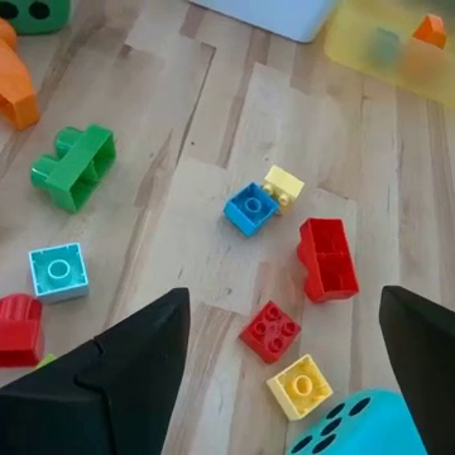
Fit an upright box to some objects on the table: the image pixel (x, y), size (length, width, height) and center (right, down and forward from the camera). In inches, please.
1. blue toy block: [58, 273], [1.3, 1.3, 1.0], [-4.5, 1.3, 11.2] in
2. yellow toy block: [300, 388], [1.4, 1.3, 0.9], [1.9, 4.5, 11.3] in
3. green toy block: [81, 159], [2.6, 1.7, 1.3], [-4.6, -1.8, 12.6] in
4. red toy block: [272, 331], [1.3, 1.3, 0.8], [1.2, 3.1, 11.9] in
5. red toy block: [324, 250], [2.6, 1.5, 1.5], [2.9, 1.2, 13.0] in
6. blue toy block: [250, 207], [1.4, 1.3, 0.9], [0.7, -0.5, 13.6] in

